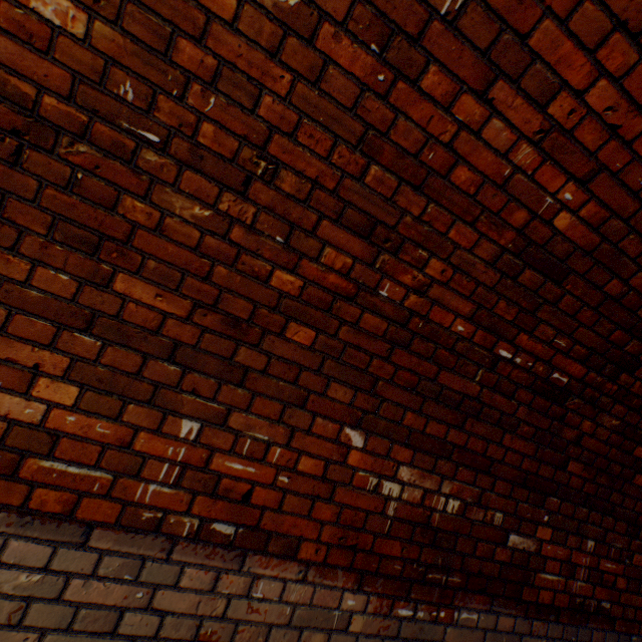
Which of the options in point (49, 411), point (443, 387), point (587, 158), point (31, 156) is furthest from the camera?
point (443, 387)

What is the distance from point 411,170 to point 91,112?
1.19 meters

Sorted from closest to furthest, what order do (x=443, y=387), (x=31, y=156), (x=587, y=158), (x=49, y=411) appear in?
(x=31, y=156), (x=49, y=411), (x=587, y=158), (x=443, y=387)

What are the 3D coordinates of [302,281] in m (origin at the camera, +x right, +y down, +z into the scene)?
(-0.08, -0.18, 1.43)

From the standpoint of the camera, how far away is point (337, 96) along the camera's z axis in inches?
46.3

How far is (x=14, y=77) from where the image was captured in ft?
3.42

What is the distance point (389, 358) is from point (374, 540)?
0.94m

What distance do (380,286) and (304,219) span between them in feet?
1.54

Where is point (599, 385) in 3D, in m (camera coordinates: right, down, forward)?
(1.74, 0.40, 2.01)

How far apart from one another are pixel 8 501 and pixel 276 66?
1.80m

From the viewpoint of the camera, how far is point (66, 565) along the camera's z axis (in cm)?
119

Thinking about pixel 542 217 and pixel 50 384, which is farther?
pixel 542 217

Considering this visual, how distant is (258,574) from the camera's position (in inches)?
56.5

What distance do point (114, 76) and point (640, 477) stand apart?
386 cm

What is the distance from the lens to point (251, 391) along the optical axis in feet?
4.74

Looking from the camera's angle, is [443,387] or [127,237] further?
[443,387]

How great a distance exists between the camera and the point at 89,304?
48.4 inches

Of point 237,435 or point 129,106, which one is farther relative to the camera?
point 237,435

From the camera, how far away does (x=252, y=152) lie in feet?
4.03

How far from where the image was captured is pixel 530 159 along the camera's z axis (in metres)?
1.33

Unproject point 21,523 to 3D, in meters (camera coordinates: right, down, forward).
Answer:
(-1.07, 0.73, 1.15)

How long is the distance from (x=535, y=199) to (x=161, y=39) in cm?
156

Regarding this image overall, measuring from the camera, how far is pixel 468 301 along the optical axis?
1.63 metres
